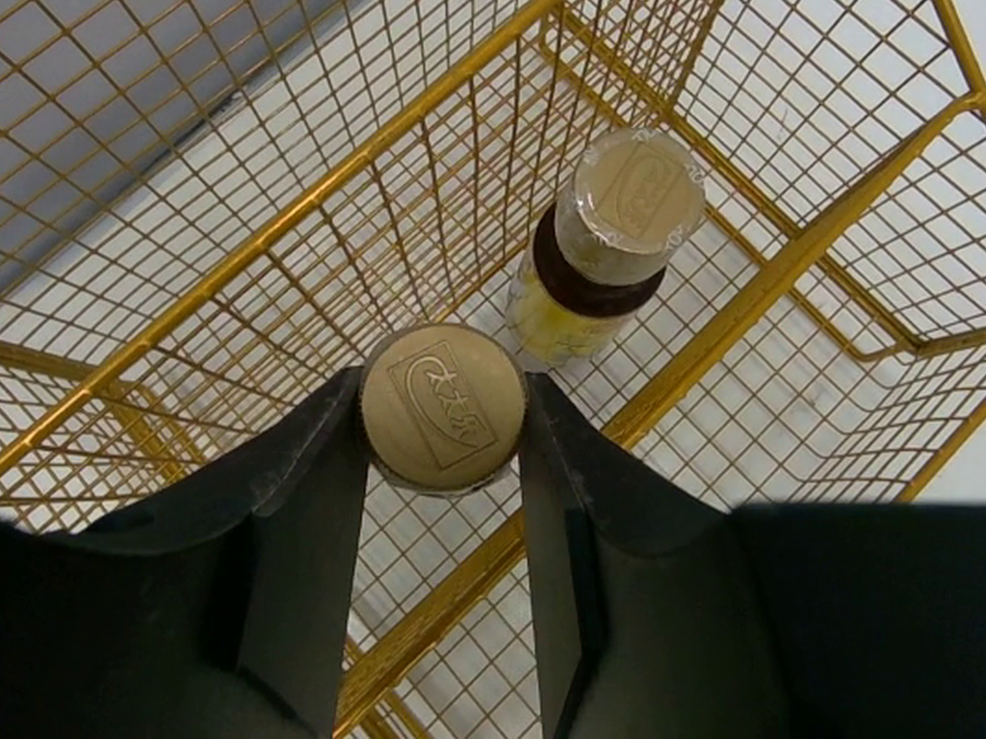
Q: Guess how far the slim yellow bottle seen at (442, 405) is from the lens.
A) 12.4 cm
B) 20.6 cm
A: A) 12.4 cm
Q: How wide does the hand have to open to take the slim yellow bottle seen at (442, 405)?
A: 2.8 cm
